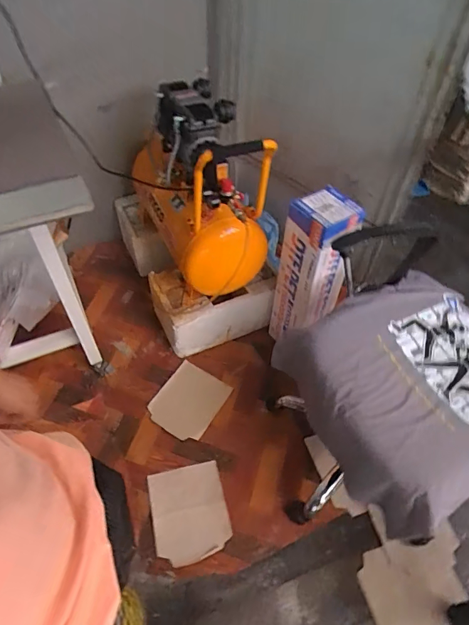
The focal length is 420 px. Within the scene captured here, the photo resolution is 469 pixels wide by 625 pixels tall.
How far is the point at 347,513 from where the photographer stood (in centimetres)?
131.2

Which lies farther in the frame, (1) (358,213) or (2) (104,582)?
(1) (358,213)

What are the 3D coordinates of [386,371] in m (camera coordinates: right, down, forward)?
(0.383, 0.149, 1.048)

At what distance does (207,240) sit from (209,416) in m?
0.620

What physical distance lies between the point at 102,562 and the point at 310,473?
109.2cm

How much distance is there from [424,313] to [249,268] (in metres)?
0.618

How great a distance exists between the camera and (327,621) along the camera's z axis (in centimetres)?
114.9

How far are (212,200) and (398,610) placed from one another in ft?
4.232

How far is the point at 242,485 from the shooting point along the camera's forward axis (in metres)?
1.348

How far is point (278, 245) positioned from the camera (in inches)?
80.75

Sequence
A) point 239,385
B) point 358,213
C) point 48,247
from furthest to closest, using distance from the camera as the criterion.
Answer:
1. point 239,385
2. point 358,213
3. point 48,247

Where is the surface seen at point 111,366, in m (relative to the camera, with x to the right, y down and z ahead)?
(-0.465, 0.203, 1.580)

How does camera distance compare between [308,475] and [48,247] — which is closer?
[48,247]

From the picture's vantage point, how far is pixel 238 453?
1.414 m

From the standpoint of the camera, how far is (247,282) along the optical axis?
1.563 meters

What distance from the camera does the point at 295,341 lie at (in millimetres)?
1180

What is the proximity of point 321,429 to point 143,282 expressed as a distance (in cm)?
120.6

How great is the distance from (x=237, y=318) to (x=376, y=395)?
0.744 meters

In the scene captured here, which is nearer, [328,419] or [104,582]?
[104,582]

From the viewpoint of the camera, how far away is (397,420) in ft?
3.199

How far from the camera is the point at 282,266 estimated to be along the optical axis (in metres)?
1.436

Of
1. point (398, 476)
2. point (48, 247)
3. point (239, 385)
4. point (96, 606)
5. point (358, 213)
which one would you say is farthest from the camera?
point (239, 385)

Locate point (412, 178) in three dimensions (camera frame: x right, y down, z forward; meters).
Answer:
(0.650, -0.490, 1.516)
